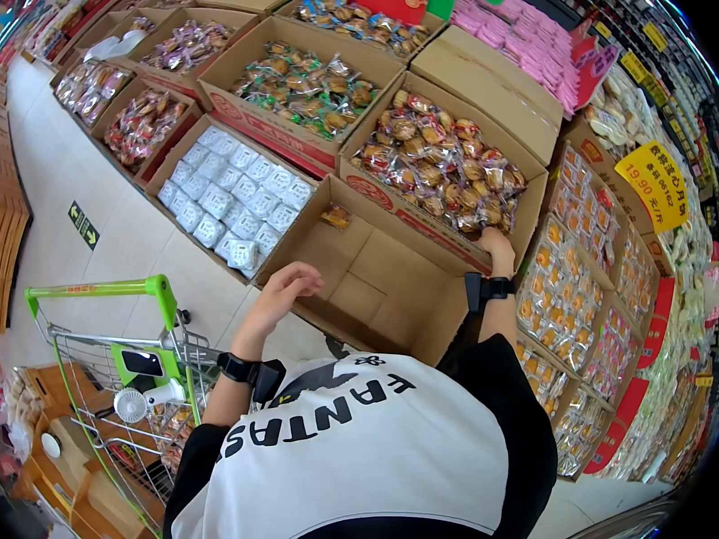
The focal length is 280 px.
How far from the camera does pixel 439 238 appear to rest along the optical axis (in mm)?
522

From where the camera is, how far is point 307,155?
55.7 cm

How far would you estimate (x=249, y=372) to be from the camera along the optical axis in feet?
1.160

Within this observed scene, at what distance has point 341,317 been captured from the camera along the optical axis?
25.15 inches

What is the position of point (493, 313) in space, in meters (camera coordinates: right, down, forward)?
(0.221, 0.073, 0.412)

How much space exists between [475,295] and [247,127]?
0.617m

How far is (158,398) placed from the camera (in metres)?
0.493

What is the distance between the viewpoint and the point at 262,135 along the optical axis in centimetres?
56.8

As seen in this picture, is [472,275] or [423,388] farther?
[472,275]

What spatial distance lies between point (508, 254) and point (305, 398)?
0.374 metres

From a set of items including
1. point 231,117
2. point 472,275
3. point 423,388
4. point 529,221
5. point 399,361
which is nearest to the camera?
point 423,388

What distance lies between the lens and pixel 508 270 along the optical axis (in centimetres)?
41.4

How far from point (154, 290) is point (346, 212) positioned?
1.534 ft

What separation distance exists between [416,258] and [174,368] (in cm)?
68.8

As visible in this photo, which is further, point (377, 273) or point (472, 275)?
point (377, 273)

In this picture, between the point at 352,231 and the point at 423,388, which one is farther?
the point at 352,231

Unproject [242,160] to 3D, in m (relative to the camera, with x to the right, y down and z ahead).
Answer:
(-0.282, -0.266, 0.592)

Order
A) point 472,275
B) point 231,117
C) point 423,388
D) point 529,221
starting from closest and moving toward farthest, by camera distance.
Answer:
point 423,388 → point 472,275 → point 529,221 → point 231,117

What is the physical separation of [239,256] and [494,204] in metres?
0.576

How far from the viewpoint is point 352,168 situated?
458 mm

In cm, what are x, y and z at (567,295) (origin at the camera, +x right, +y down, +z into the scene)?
(56.1, 7.7, 58.3)

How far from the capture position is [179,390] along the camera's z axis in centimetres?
54.0

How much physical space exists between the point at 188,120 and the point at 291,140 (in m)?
0.317
